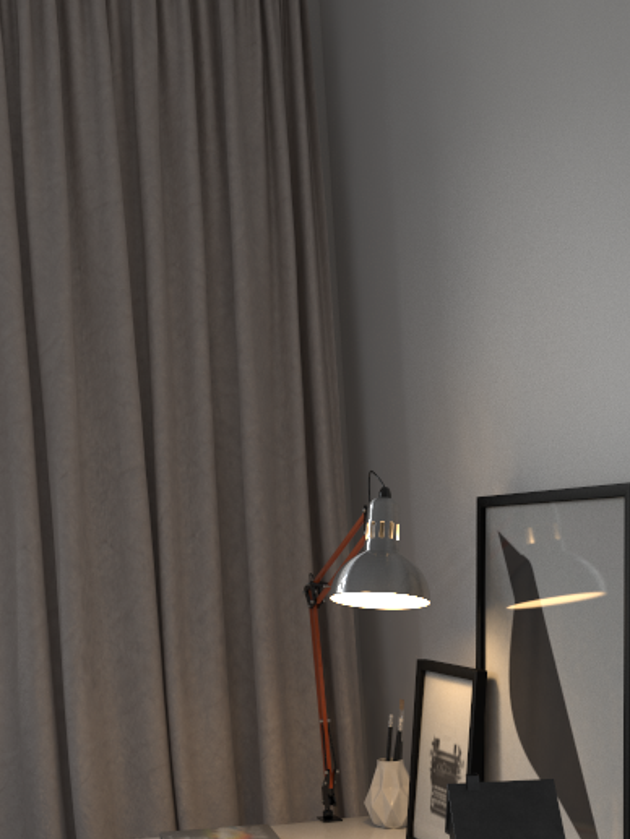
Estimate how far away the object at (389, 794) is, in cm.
275.8
